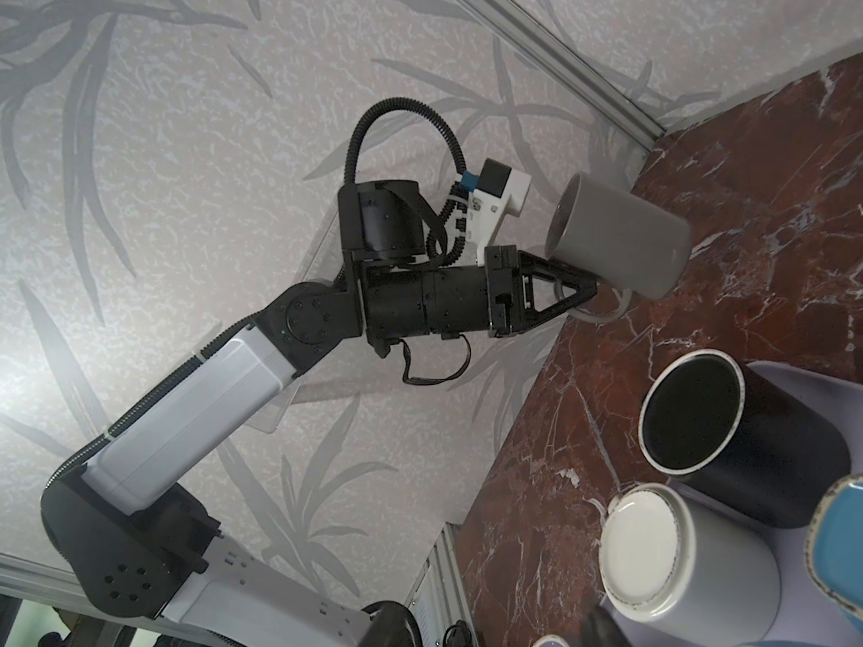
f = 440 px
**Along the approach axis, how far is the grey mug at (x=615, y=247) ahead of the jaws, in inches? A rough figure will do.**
13 in

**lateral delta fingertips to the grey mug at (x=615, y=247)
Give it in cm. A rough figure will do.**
11 cm right

